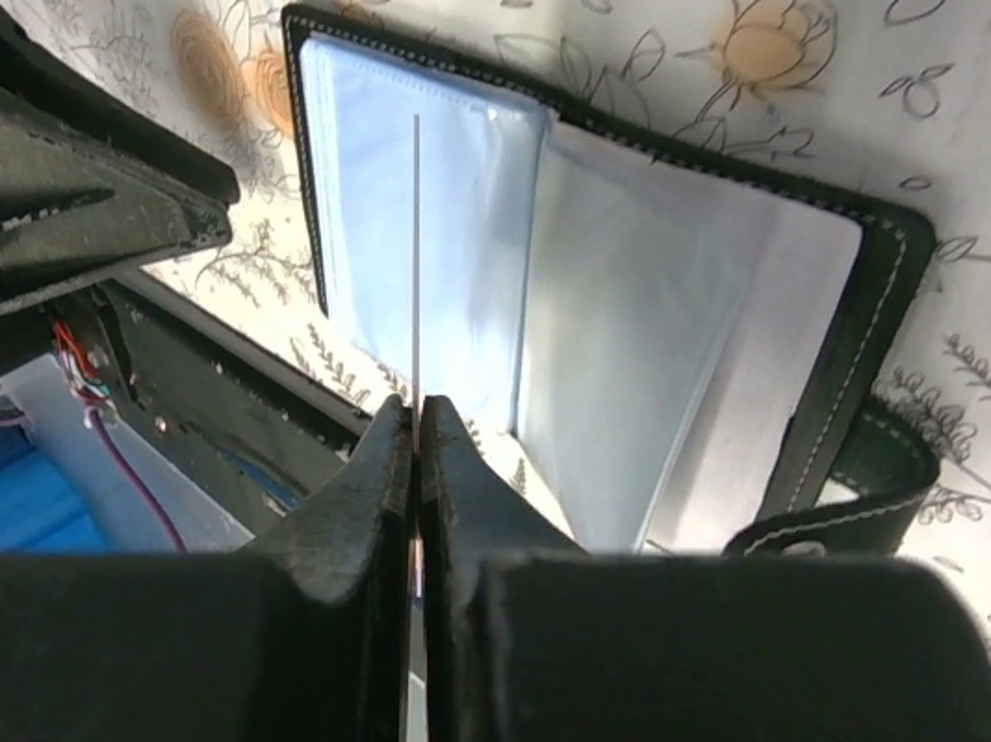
- To be placed on the card holder at (850, 444), does the wallet have to go down or up in the frame?
- Down
- With the card holder at (850, 444) as the reference, is the wallet to its left or right in the image?
- Left
